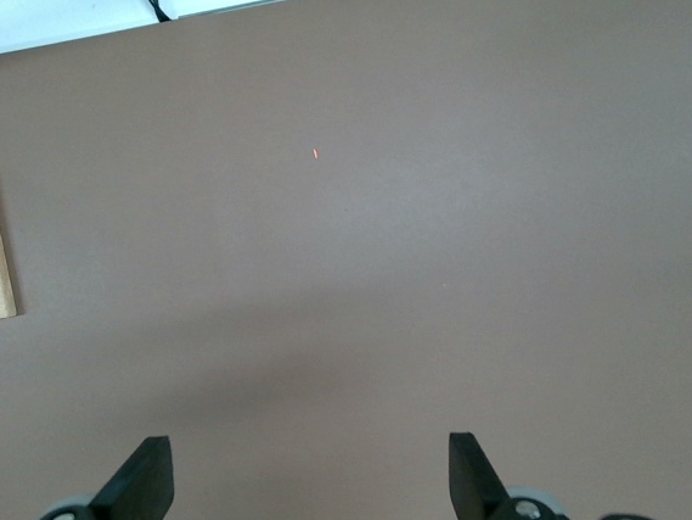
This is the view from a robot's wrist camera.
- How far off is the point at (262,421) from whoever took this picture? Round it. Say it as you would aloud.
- sixty centimetres
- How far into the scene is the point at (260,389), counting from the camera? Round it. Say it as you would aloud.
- sixty centimetres
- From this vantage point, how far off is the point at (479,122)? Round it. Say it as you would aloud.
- fifty-nine centimetres
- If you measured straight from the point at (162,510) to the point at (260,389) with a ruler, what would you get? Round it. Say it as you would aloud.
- forty-seven centimetres
